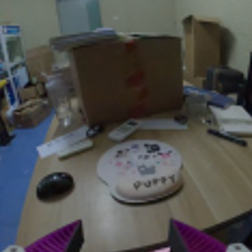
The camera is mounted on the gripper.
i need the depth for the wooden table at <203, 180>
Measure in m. approximately 0.42m
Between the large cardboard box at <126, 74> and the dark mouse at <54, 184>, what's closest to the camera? the dark mouse
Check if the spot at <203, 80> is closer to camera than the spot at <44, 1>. yes
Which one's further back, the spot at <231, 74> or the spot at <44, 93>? the spot at <44, 93>
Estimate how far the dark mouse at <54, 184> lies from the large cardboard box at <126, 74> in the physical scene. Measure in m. approximately 0.45m
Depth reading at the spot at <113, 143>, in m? approximately 0.61m
